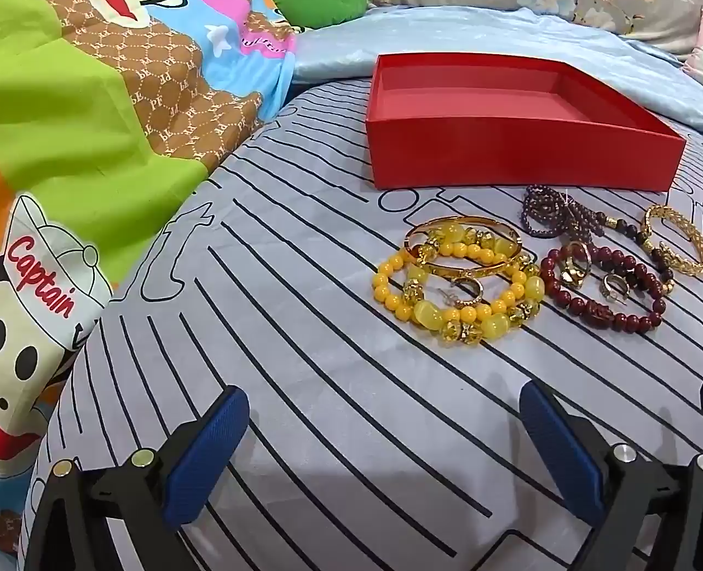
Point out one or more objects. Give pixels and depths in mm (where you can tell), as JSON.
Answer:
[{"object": "colourful monkey-print quilt", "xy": [53, 150]}, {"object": "dark red bead bracelet", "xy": [600, 312]}, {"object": "gold woven bangle", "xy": [680, 243]}, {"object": "empty red box", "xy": [518, 161], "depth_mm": 182}, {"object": "purple bead strand", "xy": [562, 219]}]

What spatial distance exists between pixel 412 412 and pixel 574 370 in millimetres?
71

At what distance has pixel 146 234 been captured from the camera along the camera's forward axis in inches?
9.93

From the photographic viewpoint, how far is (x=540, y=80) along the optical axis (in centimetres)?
31.4

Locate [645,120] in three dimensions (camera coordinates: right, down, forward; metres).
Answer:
(0.245, -0.144, 0.177)

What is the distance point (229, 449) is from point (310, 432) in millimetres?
34

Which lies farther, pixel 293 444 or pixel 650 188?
pixel 650 188

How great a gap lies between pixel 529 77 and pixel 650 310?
0.340m

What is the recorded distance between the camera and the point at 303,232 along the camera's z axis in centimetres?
19.7

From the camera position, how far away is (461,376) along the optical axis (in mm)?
125

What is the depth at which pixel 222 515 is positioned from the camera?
10.0 cm

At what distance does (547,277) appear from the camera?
143 millimetres

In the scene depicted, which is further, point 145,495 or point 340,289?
point 340,289

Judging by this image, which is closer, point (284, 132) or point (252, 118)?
point (284, 132)

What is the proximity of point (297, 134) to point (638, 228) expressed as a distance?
0.294 meters

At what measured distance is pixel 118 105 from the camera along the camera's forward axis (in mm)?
221

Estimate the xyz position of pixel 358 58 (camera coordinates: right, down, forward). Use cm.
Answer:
(0.3, -30.9, 38.3)

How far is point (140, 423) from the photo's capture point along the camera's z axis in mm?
129
